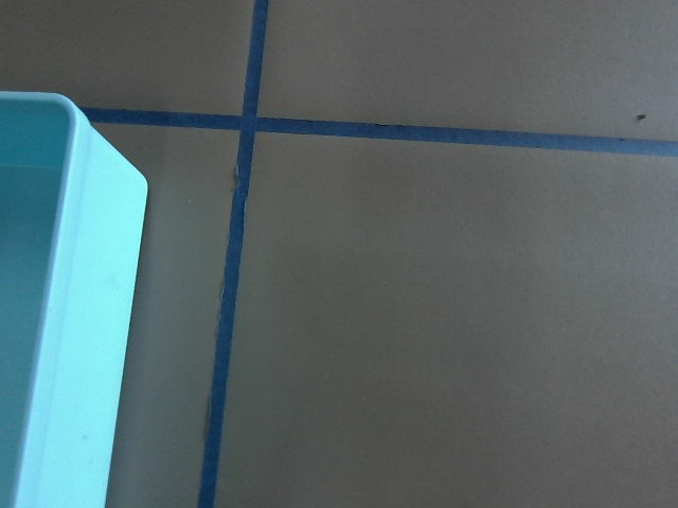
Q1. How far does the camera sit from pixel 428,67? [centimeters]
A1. 33.3

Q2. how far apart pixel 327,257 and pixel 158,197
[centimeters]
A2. 12.1

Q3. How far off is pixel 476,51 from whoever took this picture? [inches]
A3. 13.1

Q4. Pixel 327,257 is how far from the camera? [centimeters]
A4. 32.0

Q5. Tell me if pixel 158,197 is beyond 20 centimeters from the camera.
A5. Yes.

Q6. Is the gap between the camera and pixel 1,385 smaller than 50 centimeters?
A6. Yes.

